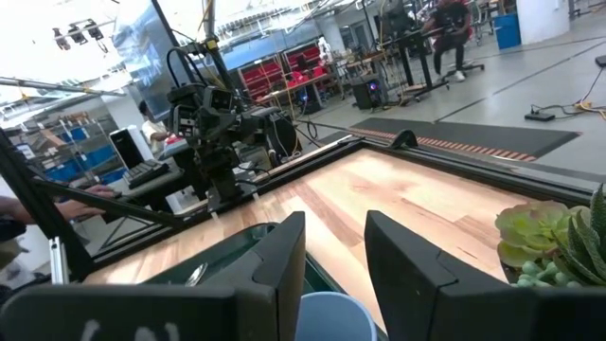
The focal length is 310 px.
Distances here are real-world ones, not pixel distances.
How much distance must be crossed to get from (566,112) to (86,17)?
5.939 m

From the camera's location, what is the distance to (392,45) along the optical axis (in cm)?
497.7

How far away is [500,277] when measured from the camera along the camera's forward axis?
291 mm

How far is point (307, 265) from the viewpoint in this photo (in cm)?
39.4

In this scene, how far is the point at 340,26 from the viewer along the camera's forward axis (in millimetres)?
5108

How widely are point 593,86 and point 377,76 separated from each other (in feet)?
9.275

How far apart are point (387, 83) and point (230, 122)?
5.204m

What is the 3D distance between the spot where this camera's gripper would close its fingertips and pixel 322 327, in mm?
141

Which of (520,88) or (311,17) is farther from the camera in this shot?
(311,17)

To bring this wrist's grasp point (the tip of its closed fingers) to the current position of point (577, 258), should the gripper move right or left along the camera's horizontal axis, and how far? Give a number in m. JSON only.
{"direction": "right", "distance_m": 0.160}

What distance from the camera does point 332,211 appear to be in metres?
0.539

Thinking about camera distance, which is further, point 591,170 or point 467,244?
point 591,170

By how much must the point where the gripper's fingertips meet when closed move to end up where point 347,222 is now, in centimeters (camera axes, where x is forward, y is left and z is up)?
(37.8, -5.7, -6.0)

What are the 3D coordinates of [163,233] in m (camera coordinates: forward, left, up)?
(0.706, 0.330, -0.141)

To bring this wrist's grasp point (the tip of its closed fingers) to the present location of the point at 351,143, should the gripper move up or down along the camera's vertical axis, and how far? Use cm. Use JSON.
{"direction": "up", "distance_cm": 9.9}

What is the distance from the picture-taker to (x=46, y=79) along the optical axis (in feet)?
13.929

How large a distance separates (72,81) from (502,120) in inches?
221.34

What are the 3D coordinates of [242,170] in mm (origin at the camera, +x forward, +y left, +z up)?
(836, 170, 9)

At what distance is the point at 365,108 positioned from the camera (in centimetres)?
559.8

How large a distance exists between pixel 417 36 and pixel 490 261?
542.2cm

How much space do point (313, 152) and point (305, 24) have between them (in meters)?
4.837

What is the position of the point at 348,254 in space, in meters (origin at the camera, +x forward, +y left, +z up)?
(0.410, -0.059, -0.109)

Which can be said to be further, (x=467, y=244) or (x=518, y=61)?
(x=518, y=61)

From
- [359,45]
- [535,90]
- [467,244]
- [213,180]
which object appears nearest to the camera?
[467,244]

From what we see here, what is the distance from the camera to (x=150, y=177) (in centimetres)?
112.1

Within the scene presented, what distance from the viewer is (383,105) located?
5393 millimetres

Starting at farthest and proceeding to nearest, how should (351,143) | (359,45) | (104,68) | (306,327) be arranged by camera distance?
1. (359,45)
2. (104,68)
3. (351,143)
4. (306,327)
